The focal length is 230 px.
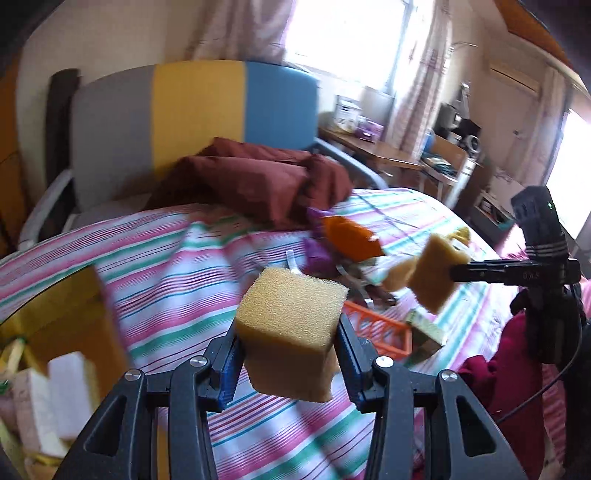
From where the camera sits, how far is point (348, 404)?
202mm

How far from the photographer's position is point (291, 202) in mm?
428

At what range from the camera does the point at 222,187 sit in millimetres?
390

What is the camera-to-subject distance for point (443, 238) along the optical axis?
0.22 meters

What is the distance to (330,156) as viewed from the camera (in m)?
0.98

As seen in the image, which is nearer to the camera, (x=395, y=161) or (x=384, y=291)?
(x=384, y=291)

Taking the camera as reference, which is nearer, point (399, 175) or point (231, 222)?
point (231, 222)

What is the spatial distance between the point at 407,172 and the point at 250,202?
1.31m

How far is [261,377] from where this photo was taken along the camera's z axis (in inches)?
4.41

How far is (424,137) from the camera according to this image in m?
1.39

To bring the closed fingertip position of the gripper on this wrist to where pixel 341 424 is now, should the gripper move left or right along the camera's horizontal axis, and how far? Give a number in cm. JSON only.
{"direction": "right", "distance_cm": 5.4}

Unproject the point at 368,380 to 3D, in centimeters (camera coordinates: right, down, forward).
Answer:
(2.8, 4.4, 7.1)

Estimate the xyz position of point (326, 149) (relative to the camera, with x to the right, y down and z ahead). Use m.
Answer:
(0.171, -0.511, 0.980)

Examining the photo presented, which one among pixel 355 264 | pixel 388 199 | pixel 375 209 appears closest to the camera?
pixel 355 264

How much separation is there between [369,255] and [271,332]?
28.7 centimetres

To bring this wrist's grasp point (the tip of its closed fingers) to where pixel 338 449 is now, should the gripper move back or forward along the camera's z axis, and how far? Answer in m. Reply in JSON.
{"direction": "forward", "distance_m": 0.035}

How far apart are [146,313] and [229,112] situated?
84.5cm

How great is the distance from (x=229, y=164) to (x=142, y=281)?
265 mm

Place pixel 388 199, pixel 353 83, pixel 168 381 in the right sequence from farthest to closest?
pixel 353 83
pixel 388 199
pixel 168 381

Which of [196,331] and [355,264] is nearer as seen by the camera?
[196,331]

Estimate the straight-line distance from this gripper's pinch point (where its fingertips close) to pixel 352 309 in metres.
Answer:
0.17

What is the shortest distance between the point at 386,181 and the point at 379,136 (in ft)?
1.35

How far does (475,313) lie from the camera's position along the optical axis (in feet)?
1.12

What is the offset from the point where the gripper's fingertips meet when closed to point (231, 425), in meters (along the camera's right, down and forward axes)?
(-0.057, 0.127, 0.039)

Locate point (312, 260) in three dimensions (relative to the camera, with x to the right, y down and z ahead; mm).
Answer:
(32, 4, 327)

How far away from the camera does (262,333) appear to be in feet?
0.30

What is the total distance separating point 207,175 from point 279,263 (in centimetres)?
22.3
